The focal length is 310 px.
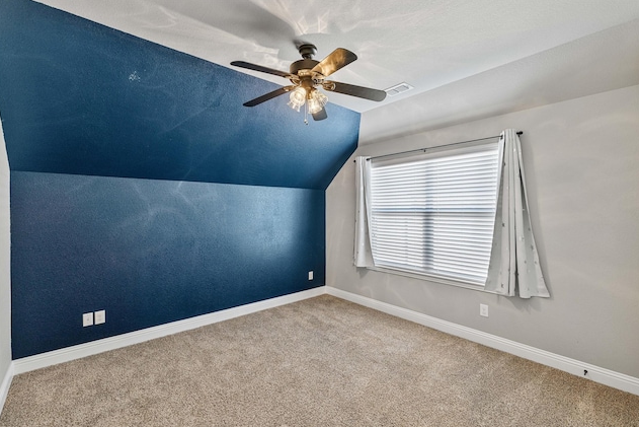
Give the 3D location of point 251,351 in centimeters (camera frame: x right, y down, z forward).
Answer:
(-63, 128, 284)

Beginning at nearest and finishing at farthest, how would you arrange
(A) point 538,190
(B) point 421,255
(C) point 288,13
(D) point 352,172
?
(C) point 288,13 < (A) point 538,190 < (B) point 421,255 < (D) point 352,172

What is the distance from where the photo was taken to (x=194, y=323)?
3.40 metres

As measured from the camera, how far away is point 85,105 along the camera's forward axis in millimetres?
2281

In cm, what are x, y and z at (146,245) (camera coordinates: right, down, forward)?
(-176, 33, 311)

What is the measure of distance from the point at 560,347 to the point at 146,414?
3156 mm

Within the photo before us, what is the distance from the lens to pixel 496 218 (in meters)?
2.81

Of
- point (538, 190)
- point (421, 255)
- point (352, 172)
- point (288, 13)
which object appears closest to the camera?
point (288, 13)

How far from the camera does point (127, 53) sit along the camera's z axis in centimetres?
211

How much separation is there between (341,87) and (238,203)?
2.28 metres

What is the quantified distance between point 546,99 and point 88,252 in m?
4.18

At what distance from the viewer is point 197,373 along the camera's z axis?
8.01 ft

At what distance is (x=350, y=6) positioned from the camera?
1.75 meters

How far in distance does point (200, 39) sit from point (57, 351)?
2822 mm

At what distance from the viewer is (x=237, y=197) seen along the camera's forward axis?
3.79 meters

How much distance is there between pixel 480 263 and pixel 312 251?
7.55 ft

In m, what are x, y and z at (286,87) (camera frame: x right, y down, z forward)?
(-0.22, -0.82, 1.99)

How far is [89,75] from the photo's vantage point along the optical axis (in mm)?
2121

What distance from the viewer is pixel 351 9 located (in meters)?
1.78

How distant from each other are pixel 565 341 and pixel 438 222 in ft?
4.76

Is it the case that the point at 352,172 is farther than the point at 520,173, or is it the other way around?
the point at 352,172

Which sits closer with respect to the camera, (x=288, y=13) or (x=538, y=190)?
(x=288, y=13)

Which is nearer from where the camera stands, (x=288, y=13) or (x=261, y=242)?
(x=288, y=13)
